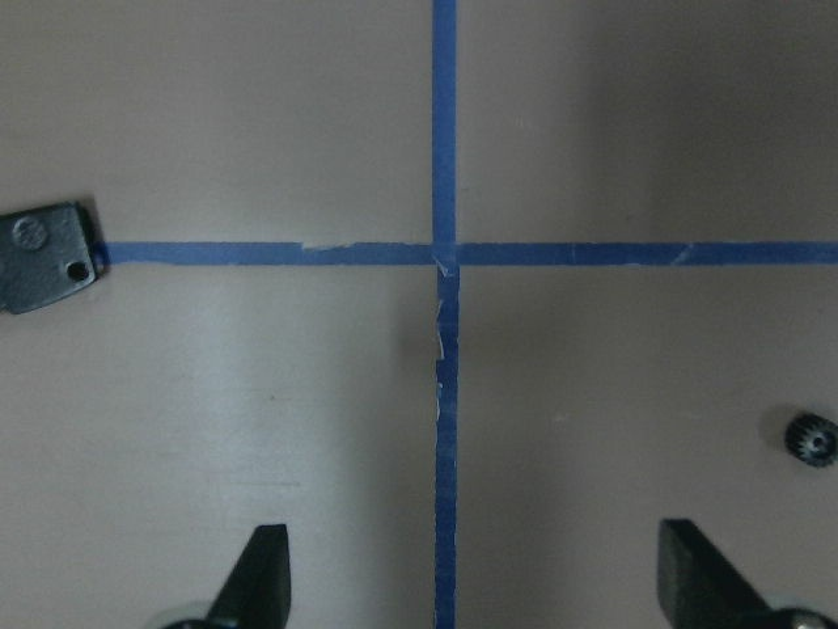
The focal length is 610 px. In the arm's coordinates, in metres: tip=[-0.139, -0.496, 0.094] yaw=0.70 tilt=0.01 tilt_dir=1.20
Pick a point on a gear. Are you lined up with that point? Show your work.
Gear: pixel (809, 435)
Where the gripper would land: (449, 415)
Offset right in the image: about 0.161 m
Offset up in the image: about -0.012 m
Image right, in the arm's axes = (cos(yaw), sin(yaw)) = (cos(0.70), sin(0.70)) = (0.765, 0.644)
Image up, in the arm's axes = (-sin(yaw), cos(yaw)) = (-0.644, 0.765)
Move = offset right * image right + offset up * image up = 0.161 * (0.765, 0.644) + (-0.012) * (-0.644, 0.765) = (0.131, 0.095) m
Goal = tip + move = (-0.139, -0.496) + (0.131, 0.095) = (-0.008, -0.401) m
Length of the move = sqrt(0.131^2 + 0.095^2) = 0.162 m
Lined up (within 0.02 m)? 0.162 >= 0.02, so no
